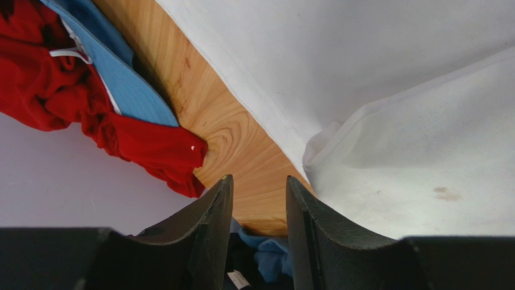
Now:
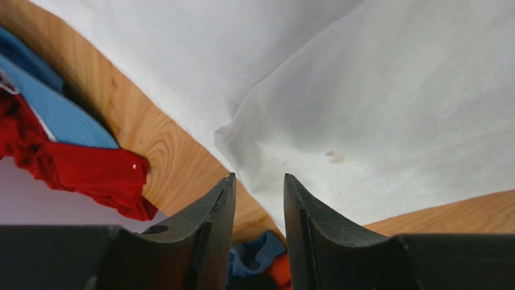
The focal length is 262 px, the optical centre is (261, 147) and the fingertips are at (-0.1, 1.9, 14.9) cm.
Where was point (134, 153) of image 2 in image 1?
[194, 134]
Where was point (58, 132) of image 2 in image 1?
[123, 105]
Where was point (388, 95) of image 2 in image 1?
out of view
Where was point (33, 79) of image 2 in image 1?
[106, 50]
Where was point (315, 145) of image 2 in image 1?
[423, 179]
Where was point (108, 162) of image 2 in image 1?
[166, 139]
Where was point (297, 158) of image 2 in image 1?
[395, 189]
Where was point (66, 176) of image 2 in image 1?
[126, 147]
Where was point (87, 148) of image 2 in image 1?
[149, 123]
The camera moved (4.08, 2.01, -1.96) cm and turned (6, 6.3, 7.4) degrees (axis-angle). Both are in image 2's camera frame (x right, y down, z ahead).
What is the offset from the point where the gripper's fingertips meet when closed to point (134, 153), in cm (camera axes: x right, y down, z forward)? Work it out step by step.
Match in image 1: (194, 134)
Lens distortion: small
Without the rotation = (194, 134) rotated by (-6, -6.3, -7.4) degrees = (163, 172)
Shift in x = 163 - 134 = 29 px
Pixels from centre = 163 - 261 = -98 px
Depth = (focal length * move right - pixels from centre * move ahead) / shift = (262 * 4.08 - (-98) * (-1.96)) / 29 = (1068.96 - 192.08) / 29 = 876.88 / 29 = 30.2 cm
Right of the camera = (x - centre x) * depth / focal length = (134 - 261) * 30.2 / 262 = -14.6 cm
Down from the camera = (y - centre y) * depth / focal length = (153 - 147) * 30.2 / 262 = 0.7 cm
Offset = (right, down, depth) - fingertips = (-14.6, 0.7, 30.2) - (-0.1, 1.9, 14.9) = (-14.5, -1.2, 15.3) cm
If I closed now, would that point be between the fingertips? no
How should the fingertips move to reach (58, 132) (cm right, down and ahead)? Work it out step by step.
Match in image 1: (123, 105)
Lens distortion: small, but there's too little parallax to triangulate reliably
Estimated depth: about 27.2 cm
Right of the camera: about -21.4 cm
Down from the camera: about -1.6 cm
Offset = (right, down, depth) - fingertips = (-21.4, -1.6, 27.2) - (-0.1, 1.9, 14.9) = (-21.3, -3.5, 12.3) cm
If I closed now, would that point be between the fingertips? no
